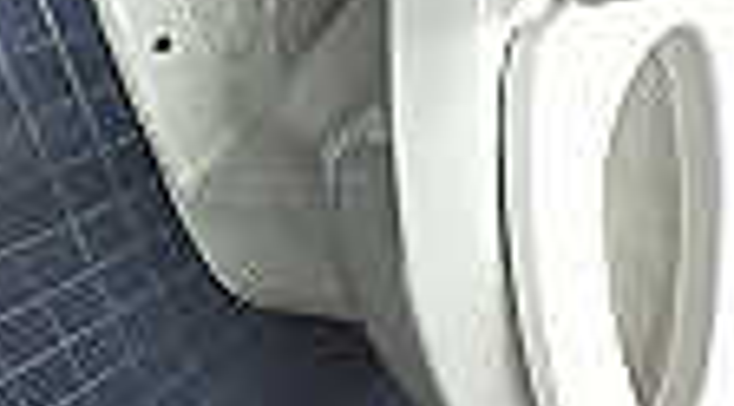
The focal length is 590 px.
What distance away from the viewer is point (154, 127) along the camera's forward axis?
55.6 cm

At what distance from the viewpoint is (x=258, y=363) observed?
0.710 metres

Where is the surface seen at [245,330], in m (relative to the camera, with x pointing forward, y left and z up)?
(0.694, 0.146, -0.154)

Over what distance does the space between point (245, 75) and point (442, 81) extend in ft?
1.300

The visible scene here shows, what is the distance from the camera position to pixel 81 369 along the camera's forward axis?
560 millimetres

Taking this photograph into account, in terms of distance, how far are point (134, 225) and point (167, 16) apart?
0.688 feet

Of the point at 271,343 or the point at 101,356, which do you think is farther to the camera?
the point at 271,343

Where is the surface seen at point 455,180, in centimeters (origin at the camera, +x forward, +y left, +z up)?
(26.1, -3.8, 1.0)

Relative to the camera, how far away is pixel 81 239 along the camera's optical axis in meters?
0.553

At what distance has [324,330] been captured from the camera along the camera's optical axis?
78.8cm

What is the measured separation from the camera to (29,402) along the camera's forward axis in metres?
0.526

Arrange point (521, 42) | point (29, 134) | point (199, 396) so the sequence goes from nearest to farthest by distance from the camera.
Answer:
point (521, 42) → point (29, 134) → point (199, 396)

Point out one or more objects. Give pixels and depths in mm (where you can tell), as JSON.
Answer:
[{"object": "toilet", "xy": [265, 206], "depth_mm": 516}, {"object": "seat", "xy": [560, 271]}]

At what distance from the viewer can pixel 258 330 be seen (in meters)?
0.707

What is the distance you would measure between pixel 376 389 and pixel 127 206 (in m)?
0.471

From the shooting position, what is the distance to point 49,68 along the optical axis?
520 millimetres

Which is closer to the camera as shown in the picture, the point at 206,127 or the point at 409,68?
the point at 409,68

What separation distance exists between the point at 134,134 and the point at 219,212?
0.398 ft
